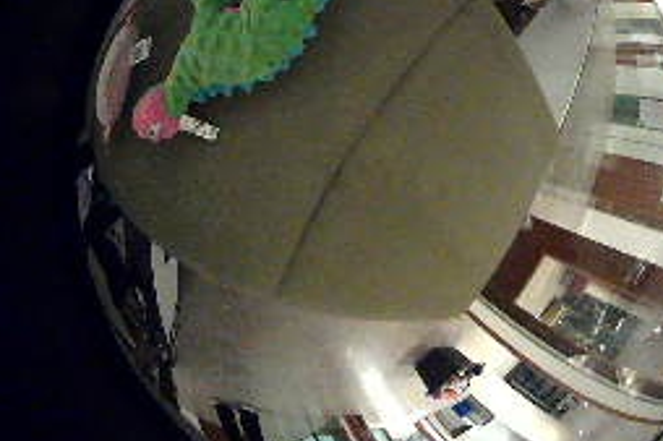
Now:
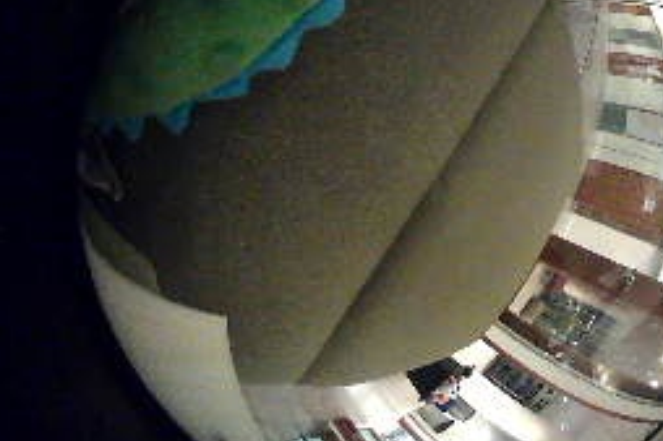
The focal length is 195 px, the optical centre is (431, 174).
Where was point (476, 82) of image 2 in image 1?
[382, 80]
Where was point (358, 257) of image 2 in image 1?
[316, 178]
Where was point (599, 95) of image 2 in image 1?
[608, 87]
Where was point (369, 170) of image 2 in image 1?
[319, 130]
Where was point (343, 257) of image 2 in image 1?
[307, 176]
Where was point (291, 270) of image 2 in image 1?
[281, 178]
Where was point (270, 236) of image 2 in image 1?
[273, 158]
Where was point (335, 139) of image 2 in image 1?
[302, 115]
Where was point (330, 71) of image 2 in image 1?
[299, 88]
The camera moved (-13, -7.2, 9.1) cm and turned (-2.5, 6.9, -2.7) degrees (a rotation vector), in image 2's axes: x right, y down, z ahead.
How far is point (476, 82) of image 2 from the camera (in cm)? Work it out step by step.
Match in image 1: (382, 80)
Lens distortion: too large to triangulate
Depth ~ 15.1 cm
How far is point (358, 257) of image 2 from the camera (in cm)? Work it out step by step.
Match in image 1: (316, 178)
Lens distortion: too large to triangulate
Depth ~ 12.8 cm
